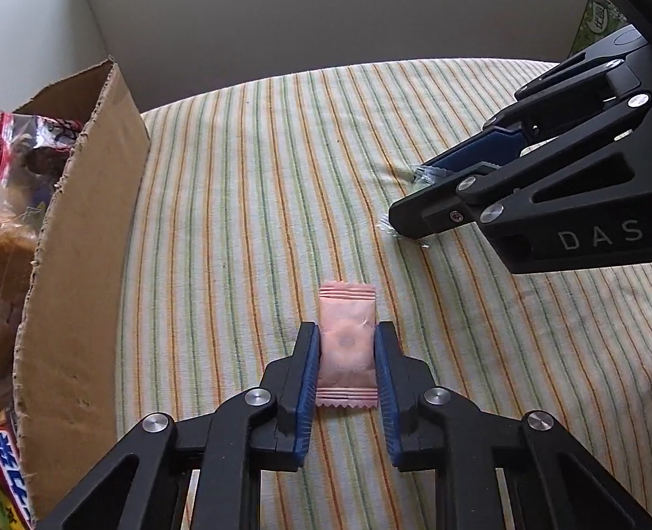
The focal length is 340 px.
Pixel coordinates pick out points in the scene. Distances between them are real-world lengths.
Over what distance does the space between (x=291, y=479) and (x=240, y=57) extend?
2.092 feet

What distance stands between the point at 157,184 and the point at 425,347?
0.148 meters

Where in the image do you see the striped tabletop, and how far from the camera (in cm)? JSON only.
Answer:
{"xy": [254, 209], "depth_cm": 14.6}

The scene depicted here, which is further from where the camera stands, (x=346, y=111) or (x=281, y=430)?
(x=346, y=111)

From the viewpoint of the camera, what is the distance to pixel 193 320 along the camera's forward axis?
0.123 metres

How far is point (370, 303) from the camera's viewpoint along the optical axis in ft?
0.398

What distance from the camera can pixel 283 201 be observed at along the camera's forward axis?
147 millimetres

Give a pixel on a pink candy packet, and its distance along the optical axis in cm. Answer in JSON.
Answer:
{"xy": [345, 346], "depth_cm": 11.4}

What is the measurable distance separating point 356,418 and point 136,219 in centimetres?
13.4

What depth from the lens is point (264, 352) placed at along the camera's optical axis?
0.116m

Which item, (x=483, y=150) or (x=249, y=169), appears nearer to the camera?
(x=483, y=150)

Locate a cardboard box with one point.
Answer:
(77, 231)

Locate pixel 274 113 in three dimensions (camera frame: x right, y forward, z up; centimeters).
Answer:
(-3.0, 17.7, 8.5)

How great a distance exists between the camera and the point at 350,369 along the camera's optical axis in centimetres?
11.0

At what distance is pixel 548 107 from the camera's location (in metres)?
0.077

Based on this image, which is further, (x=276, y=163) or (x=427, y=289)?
(x=276, y=163)

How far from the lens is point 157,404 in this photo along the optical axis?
107mm

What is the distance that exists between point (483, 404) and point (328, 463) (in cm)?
5.6

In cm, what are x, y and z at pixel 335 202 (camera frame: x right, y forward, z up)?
(0.4, 14.5, 2.7)

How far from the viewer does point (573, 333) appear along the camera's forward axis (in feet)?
0.361
